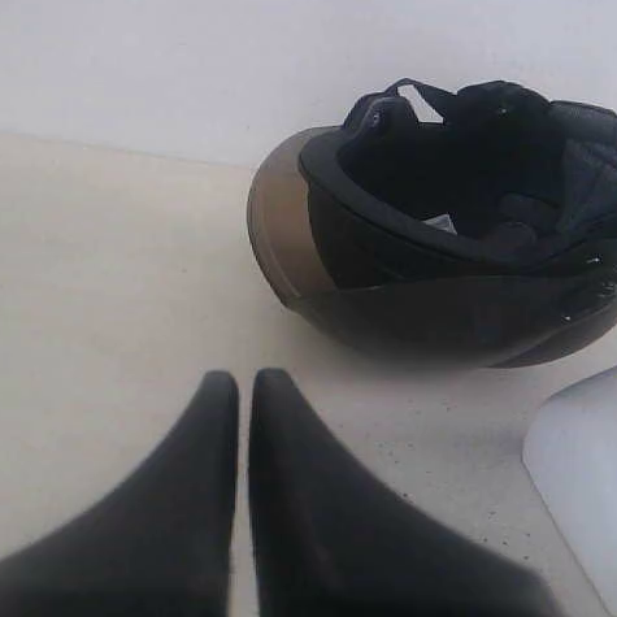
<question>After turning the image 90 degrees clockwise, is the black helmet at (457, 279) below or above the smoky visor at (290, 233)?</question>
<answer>Below.</answer>
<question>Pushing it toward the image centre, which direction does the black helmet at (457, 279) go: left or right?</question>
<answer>Left.</answer>
